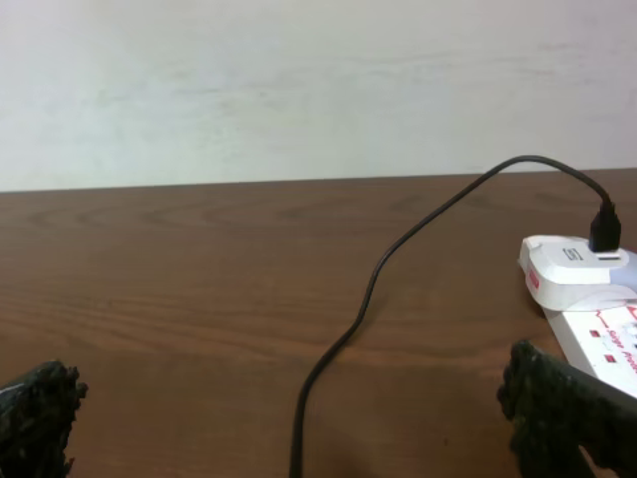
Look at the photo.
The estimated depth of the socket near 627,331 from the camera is 11.9 in.
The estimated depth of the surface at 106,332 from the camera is 14.8 in.
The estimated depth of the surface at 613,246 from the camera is 12.4 in.
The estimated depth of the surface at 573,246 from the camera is 12.9 in.
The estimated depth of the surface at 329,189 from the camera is 23.4 in.
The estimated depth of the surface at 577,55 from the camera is 20.0 in.
